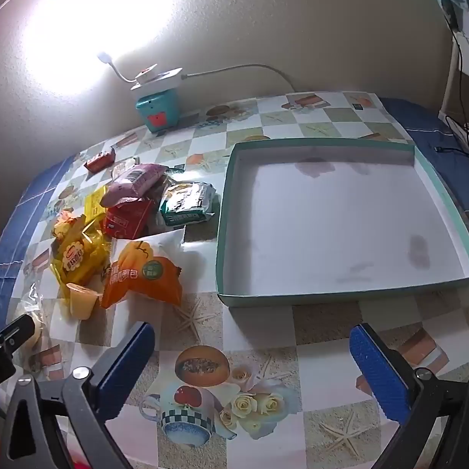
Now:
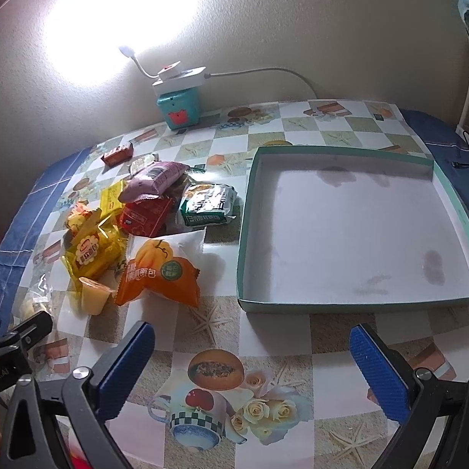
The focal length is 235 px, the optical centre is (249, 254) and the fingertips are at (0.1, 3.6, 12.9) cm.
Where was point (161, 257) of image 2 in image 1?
[143, 257]
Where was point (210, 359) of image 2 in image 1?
[196, 355]
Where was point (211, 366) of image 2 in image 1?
[197, 363]
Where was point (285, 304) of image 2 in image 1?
[267, 296]
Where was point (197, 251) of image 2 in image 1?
[178, 250]
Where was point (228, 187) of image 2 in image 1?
[206, 184]
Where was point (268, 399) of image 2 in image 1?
[255, 393]
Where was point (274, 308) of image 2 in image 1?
[257, 301]
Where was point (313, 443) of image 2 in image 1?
[303, 435]
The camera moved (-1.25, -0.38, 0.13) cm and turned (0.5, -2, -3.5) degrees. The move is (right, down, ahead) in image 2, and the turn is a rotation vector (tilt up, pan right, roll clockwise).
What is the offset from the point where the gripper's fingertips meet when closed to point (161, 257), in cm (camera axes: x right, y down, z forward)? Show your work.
Match in image 1: (143, 257)
Lens distortion: small
With the camera's turn undone = (143, 257) rotated by (-0.5, 2, 3.5) degrees = (153, 253)
Disparity in x = 153 − 161 = -8 px, too small to triangulate
Depth by eye ≈ 21.5 cm
Right of the camera ≈ -8.4 cm
Down from the camera ≈ 0.3 cm
Offset = (right, down, depth) − fingertips = (-8.4, 0.3, 21.5) − (0.1, 3.6, 12.9) = (-8.5, -3.3, 8.6) cm
Between the fingers? no
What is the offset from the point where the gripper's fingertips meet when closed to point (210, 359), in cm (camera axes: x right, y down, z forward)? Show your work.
Match in image 1: (196, 355)
Lens distortion: too large to triangulate
Depth by eye ≈ 19.9 cm
Right of the camera ≈ -3.6 cm
Down from the camera ≈ 9.6 cm
Offset = (right, down, depth) − fingertips = (-3.6, 9.6, 19.9) − (0.1, 3.6, 12.9) = (-3.7, 6.0, 7.0) cm
Between the fingers? no
